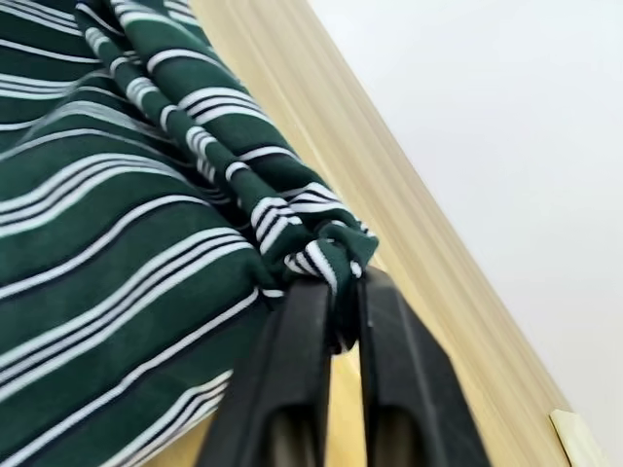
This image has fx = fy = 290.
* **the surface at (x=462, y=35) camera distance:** 477 millimetres
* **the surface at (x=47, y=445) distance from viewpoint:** 95 millimetres
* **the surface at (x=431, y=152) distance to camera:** 534 millimetres
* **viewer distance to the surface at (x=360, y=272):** 79 millimetres
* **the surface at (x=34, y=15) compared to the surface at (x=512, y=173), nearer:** the surface at (x=34, y=15)
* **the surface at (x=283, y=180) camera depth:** 106 millimetres
